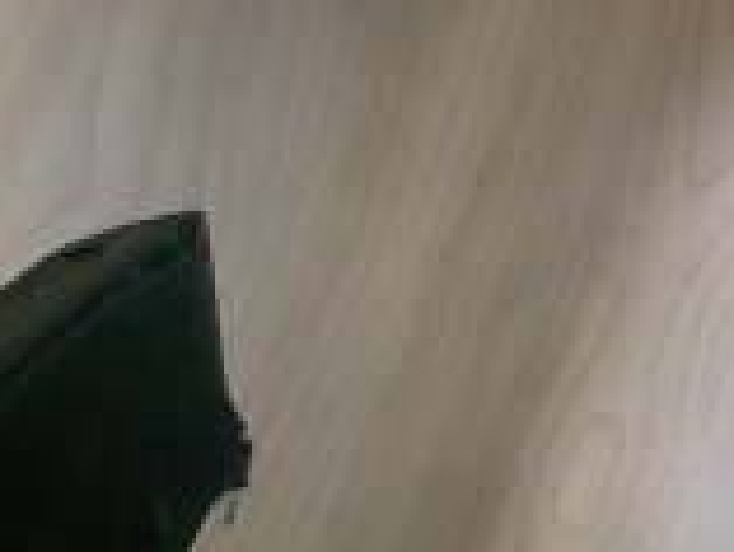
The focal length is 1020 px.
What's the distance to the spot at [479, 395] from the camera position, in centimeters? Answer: Approximately 21.8 cm.
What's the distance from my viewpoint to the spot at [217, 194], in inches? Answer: Approximately 9.0 in.
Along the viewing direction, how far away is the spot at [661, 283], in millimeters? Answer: Close to 213 mm.
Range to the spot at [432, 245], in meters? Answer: Approximately 0.220 m.
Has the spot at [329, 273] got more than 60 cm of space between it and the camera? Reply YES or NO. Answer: NO
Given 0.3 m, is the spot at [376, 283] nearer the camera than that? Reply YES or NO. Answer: YES
